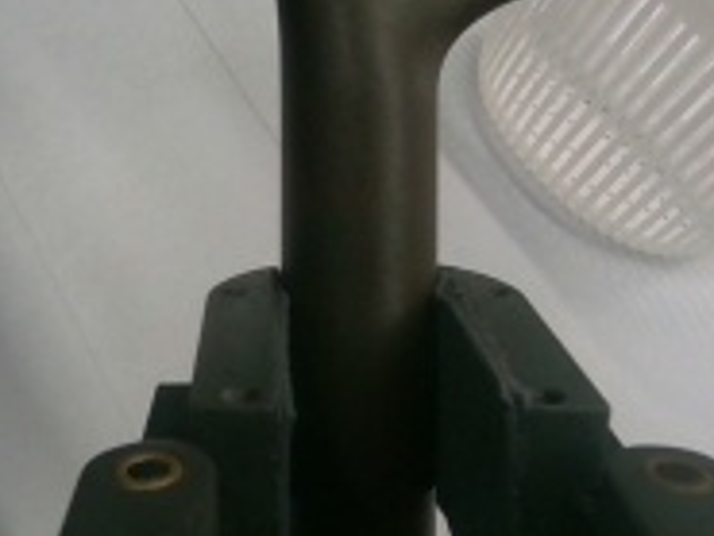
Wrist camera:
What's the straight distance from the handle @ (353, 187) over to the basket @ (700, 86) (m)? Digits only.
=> 0.213
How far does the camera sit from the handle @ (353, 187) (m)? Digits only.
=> 0.084
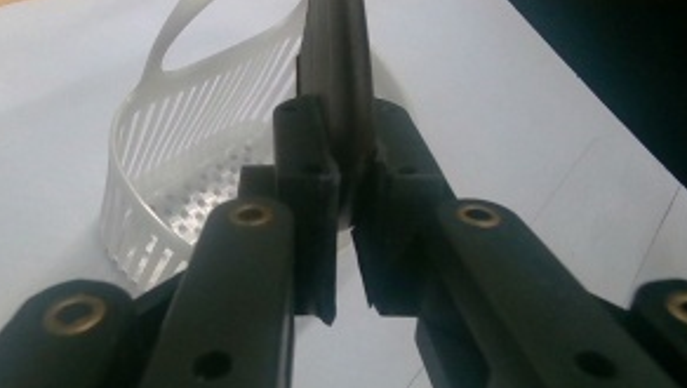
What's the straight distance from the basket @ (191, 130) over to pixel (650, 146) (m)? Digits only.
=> 0.596
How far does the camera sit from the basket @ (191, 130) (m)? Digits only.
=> 0.246
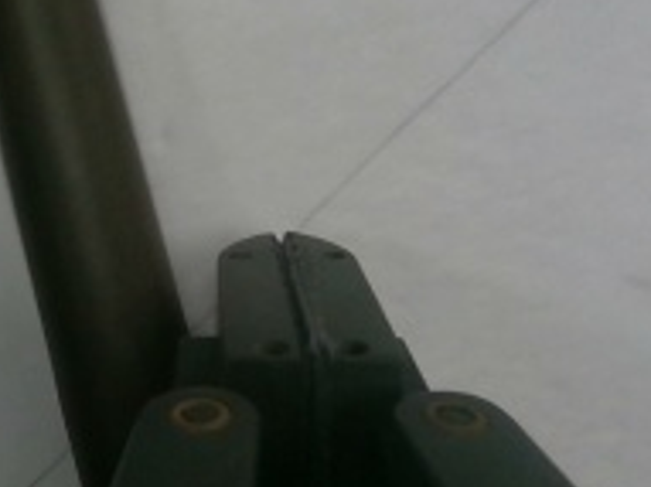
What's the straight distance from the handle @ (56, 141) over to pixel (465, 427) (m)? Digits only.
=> 0.056
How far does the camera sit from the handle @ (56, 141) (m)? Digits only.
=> 0.086
